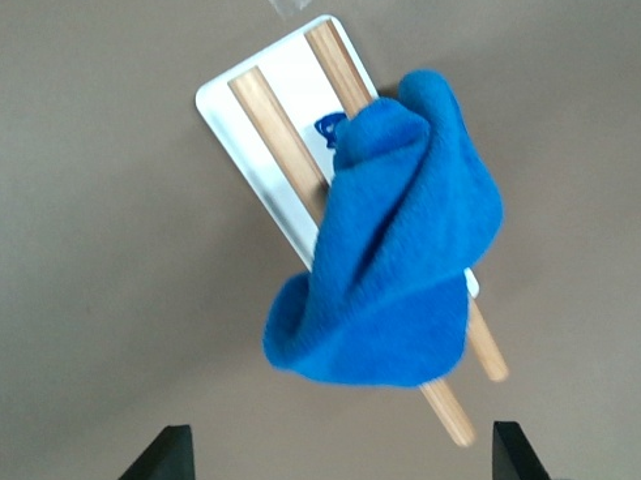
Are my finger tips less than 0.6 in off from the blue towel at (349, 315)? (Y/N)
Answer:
N
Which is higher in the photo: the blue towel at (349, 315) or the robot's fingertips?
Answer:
the blue towel at (349, 315)
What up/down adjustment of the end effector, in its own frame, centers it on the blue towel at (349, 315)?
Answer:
up 1.4 in
